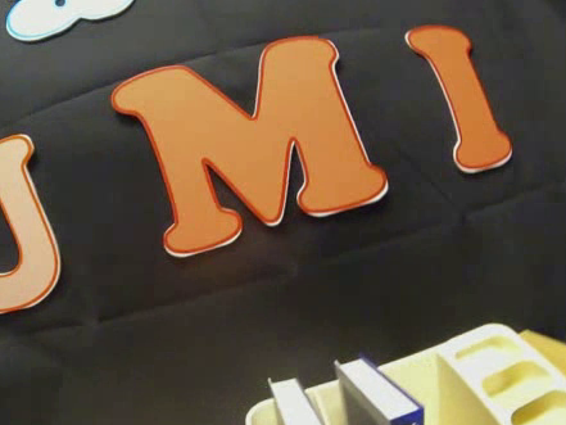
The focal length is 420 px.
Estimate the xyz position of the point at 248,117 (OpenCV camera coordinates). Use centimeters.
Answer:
(-4.5, -16.8, 63.6)

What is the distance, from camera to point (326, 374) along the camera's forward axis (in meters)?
0.712

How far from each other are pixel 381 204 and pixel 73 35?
23.71 inches

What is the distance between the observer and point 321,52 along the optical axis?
658 millimetres

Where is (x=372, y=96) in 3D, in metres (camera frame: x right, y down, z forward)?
(0.167, -0.219, 0.668)

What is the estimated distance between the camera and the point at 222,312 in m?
0.661

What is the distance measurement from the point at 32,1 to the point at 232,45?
14.32 inches

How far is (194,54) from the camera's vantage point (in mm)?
618

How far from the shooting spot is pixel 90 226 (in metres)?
0.600

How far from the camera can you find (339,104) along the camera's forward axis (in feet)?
2.188

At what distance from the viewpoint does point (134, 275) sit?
2.038 ft

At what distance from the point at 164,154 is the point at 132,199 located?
96 mm

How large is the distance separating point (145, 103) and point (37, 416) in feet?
2.268

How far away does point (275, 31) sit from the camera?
2.117 ft

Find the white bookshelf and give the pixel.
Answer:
[512,416]
